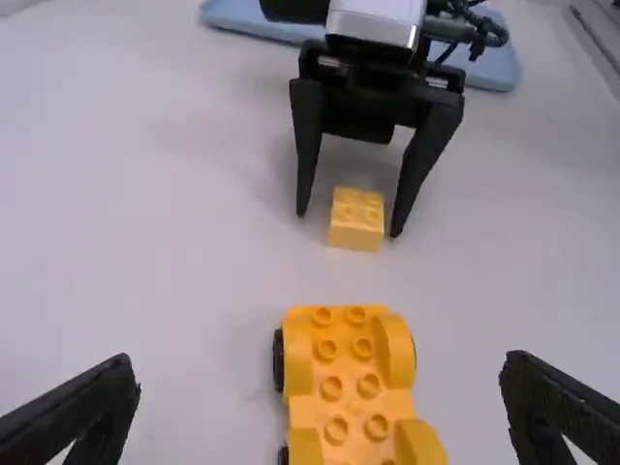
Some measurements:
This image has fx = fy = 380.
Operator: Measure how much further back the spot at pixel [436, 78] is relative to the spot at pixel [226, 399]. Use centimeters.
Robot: 6.0 cm
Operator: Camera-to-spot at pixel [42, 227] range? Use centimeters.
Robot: 21.6 cm
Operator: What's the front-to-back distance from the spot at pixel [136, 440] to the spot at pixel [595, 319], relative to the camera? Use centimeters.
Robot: 7.1 cm
